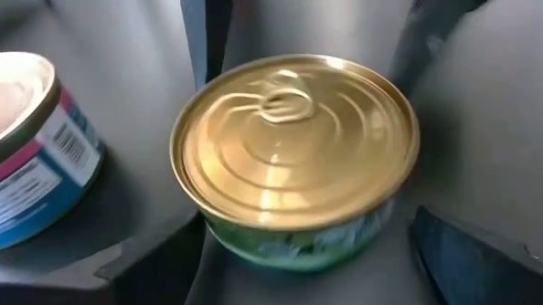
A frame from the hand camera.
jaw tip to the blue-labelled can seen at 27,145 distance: 10.4 centimeters.
